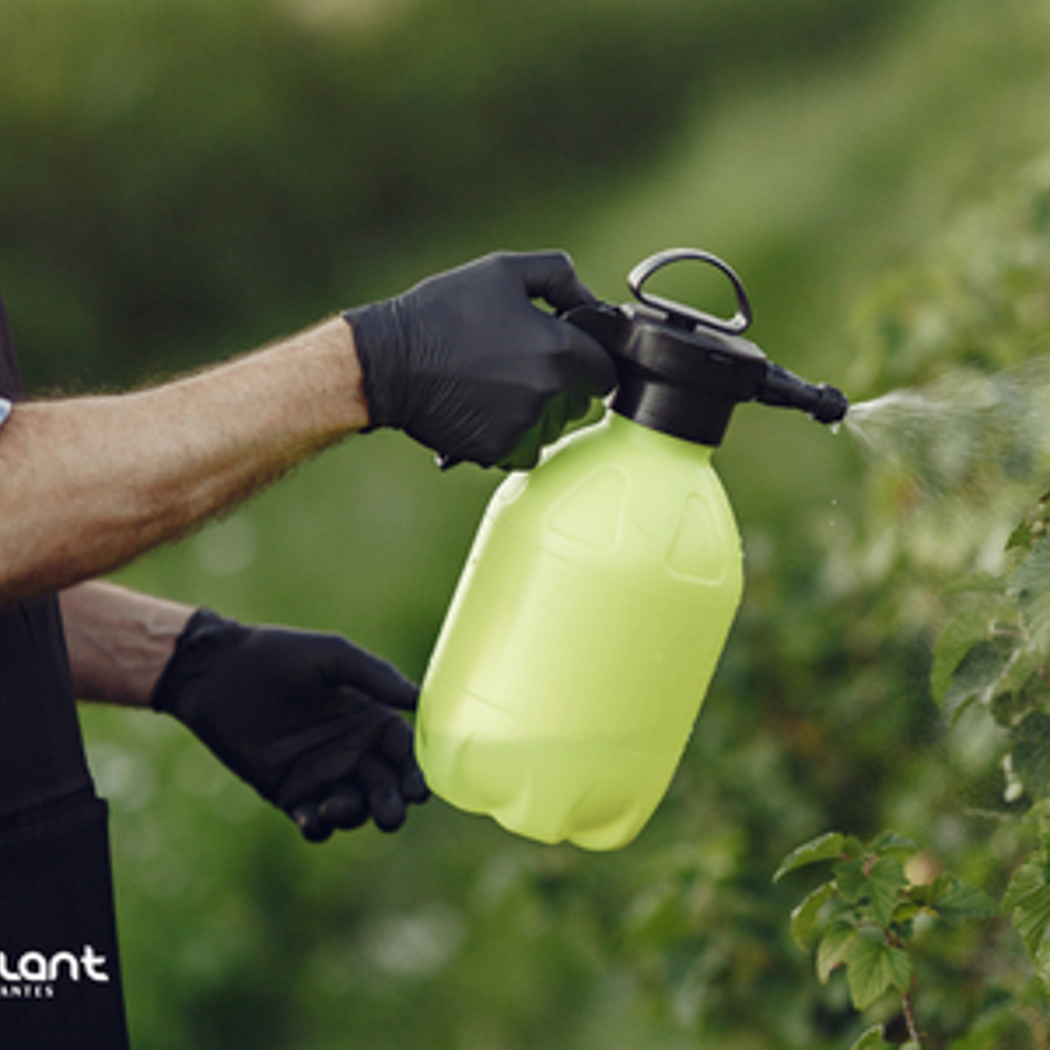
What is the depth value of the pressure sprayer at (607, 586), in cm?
Around 101.1 centimeters.

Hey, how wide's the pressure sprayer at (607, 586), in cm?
Around 13.3 centimeters.

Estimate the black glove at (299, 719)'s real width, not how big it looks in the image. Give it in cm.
Around 10.8 centimeters.

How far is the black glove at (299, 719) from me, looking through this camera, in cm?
Around 126.4 centimeters.

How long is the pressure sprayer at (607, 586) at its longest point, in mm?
Around 303 millimeters.

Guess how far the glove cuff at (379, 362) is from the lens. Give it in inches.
Around 39.3 inches.

